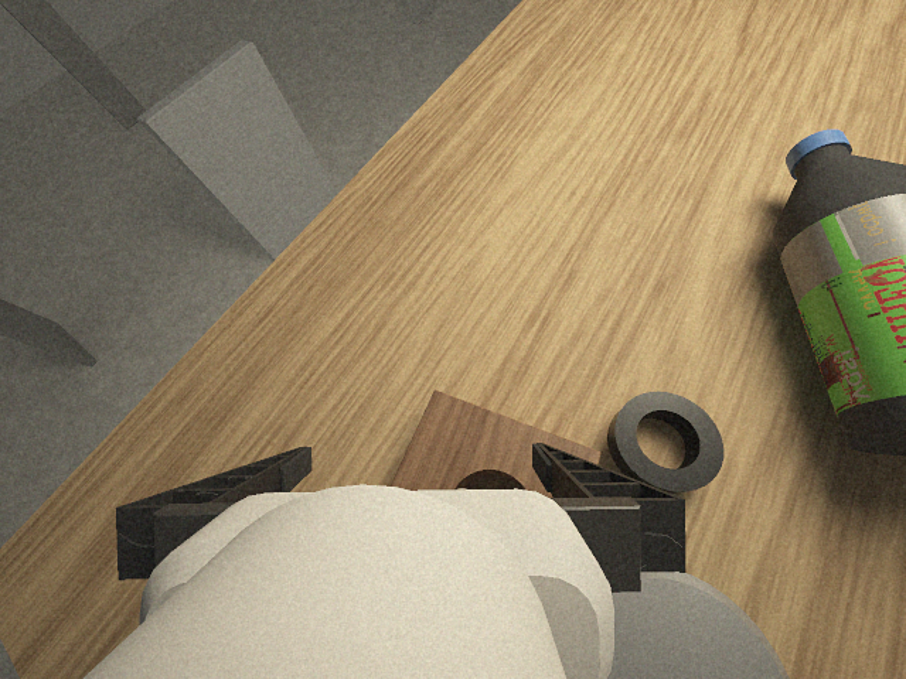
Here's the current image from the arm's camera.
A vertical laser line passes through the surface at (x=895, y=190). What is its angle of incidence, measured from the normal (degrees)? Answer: 11 deg.
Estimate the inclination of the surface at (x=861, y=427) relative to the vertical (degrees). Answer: 2 deg.
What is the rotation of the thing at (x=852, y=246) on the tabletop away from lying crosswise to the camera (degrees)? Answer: 83 deg.
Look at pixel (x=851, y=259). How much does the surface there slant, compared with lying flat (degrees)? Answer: 54 deg.
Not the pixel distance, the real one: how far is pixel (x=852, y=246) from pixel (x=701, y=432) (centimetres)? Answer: 13 cm.
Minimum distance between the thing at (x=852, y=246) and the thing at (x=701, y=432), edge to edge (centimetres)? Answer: 6 cm.
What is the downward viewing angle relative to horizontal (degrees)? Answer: 62 deg.
